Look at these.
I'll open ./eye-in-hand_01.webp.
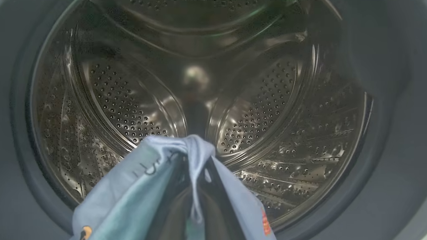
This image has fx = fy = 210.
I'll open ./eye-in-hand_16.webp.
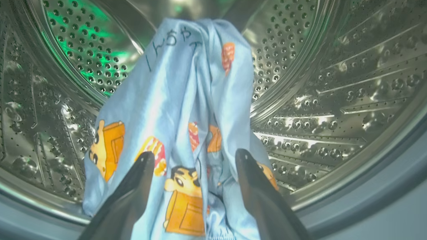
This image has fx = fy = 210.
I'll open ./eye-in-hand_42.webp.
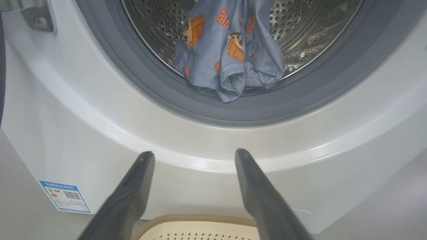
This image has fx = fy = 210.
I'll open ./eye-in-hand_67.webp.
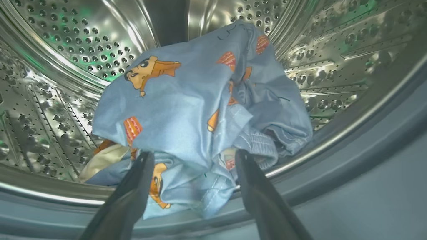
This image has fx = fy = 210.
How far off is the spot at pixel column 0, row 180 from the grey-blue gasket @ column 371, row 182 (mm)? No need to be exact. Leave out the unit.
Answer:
238
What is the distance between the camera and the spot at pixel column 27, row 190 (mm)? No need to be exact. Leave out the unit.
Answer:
129
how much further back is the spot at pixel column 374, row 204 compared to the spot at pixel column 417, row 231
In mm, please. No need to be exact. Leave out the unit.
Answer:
21
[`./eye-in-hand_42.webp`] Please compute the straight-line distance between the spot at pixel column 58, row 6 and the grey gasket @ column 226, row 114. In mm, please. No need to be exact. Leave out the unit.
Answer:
211
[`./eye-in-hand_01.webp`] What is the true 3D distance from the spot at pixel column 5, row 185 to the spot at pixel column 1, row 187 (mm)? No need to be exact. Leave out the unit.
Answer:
5
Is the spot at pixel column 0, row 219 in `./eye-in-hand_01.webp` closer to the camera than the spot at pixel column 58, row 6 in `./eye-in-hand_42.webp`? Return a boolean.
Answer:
true
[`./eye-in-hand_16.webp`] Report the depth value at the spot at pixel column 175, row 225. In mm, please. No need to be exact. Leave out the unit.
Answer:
122
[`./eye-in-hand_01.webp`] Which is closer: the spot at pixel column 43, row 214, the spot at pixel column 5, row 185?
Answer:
spot at pixel column 5, row 185
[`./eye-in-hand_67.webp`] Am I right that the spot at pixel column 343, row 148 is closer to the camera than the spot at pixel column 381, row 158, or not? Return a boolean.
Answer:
false
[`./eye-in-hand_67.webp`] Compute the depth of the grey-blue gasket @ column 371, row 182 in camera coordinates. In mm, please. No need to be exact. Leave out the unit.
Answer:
130
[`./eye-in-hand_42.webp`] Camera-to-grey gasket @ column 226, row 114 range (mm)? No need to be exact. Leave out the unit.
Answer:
268
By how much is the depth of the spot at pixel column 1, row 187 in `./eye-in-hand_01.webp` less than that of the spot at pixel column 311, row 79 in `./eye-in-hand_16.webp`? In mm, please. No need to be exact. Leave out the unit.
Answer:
233
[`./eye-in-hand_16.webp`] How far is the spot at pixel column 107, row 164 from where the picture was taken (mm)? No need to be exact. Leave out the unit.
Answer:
162
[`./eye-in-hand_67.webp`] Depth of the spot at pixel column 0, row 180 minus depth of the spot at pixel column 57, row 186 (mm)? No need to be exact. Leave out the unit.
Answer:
-22
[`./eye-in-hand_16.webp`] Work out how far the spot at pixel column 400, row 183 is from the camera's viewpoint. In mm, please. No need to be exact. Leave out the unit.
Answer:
138
